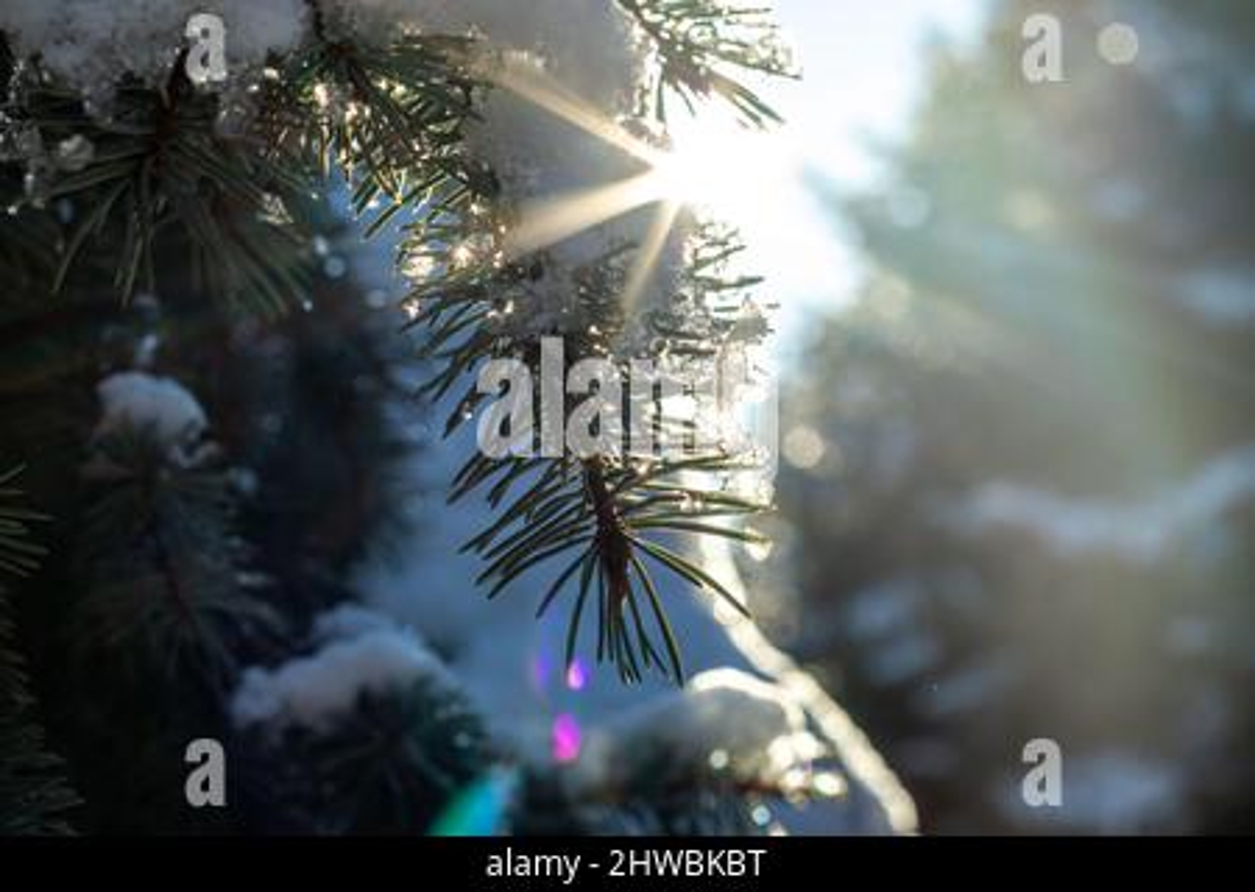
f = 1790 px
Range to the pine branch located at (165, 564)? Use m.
Roughly 0.697 metres.

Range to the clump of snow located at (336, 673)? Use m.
Roughly 0.731 metres.

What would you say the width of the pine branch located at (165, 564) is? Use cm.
Roughly 6.9 centimetres.

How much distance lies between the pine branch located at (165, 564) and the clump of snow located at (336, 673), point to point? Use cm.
Roughly 8.4 centimetres.

